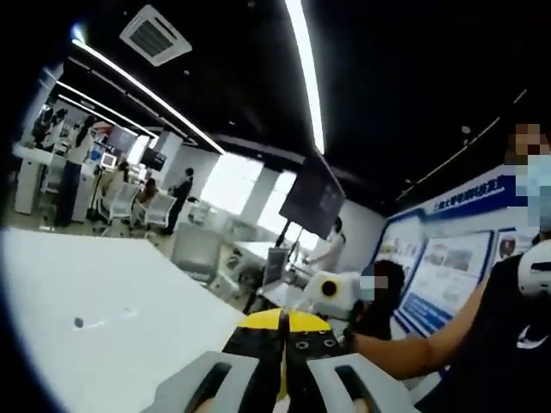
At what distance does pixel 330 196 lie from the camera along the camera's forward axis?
3.425ft

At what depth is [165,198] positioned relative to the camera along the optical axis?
7.508 ft

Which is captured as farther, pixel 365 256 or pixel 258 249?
pixel 365 256

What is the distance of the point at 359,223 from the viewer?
13.096 feet

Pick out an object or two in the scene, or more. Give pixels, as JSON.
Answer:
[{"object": "blue wall board", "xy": [469, 202]}]

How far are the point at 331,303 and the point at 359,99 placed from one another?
2157mm

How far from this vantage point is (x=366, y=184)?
3286mm

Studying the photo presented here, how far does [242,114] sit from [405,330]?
4081 mm

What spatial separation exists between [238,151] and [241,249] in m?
3.649

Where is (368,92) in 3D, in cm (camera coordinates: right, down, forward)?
(88.5, -135.9, 140.5)

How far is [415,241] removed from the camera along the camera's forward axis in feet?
6.739

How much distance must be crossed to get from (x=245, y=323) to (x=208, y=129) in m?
5.081

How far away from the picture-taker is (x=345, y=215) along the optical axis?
13.445 ft

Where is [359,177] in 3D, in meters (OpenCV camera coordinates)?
(1.478, -0.869, 3.324)

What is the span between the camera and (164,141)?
14.176 feet

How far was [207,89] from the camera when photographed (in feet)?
7.595

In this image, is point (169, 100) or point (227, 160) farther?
point (227, 160)
